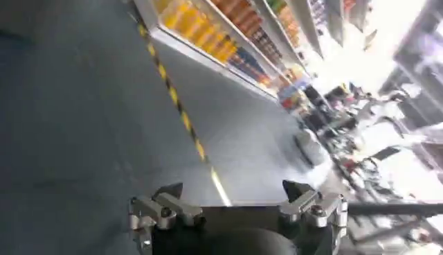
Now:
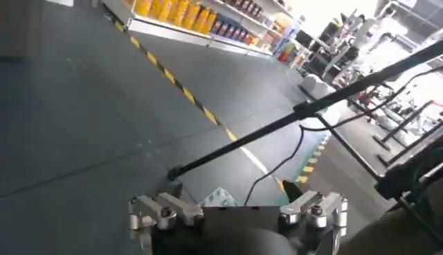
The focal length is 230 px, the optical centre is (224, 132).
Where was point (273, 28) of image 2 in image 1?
[286, 75]
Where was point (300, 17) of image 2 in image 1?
[313, 74]
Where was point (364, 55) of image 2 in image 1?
[361, 128]
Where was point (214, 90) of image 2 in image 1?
[213, 122]
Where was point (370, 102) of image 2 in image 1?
[354, 172]
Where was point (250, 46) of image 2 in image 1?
[260, 84]
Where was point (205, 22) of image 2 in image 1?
[225, 51]
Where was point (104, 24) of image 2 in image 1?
[127, 24]
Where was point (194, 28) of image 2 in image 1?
[213, 53]
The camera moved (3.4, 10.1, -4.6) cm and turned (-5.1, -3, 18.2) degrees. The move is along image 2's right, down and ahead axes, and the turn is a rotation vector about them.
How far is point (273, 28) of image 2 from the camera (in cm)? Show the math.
In image 1: (286, 75)
Lens distortion: small
With the camera's turn undone = (286, 75) rotated by (5.1, 3, -18.2) degrees = (276, 33)
Parallax in y = 33 - 28 = 5 px, too small to triangulate
Estimated depth ≈ 361.5 cm
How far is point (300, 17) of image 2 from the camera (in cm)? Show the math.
In image 1: (313, 74)
Lens distortion: small
With the camera's turn undone = (313, 74) rotated by (5.1, 3, -18.2) degrees = (303, 22)
Parallax in y = 22 - 17 = 5 px, too small to triangulate
Estimated depth ≈ 371.5 cm
